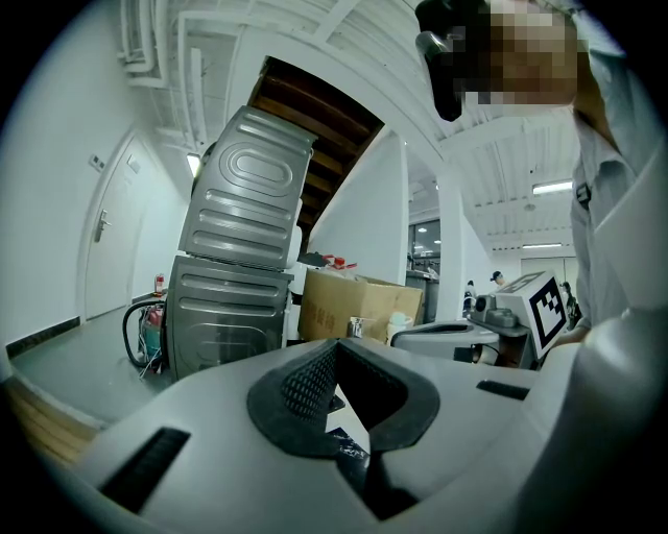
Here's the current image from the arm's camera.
the spot at pixel <463, 280> z-depth	147 cm.
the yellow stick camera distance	Yellow stick not found.
camera-to-spot at pixel <342, 208> distance	195 cm.
cardboard box position in the image	<355, 304>
